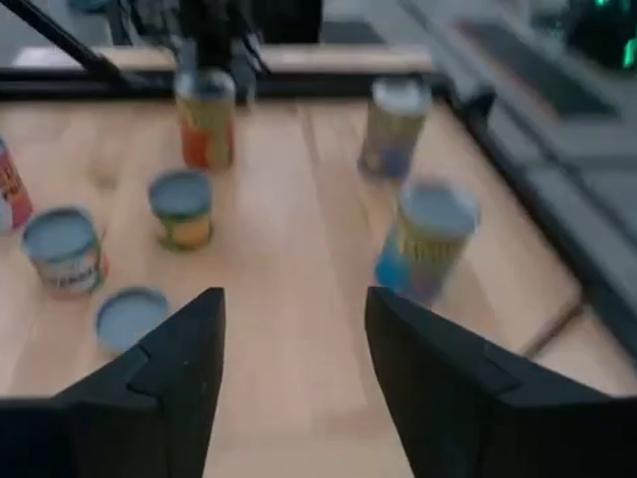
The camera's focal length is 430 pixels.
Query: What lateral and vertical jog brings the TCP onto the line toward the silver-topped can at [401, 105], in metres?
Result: Right by 0.142 meters; up by 0.026 meters
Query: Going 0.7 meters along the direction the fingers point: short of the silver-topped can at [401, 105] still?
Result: No
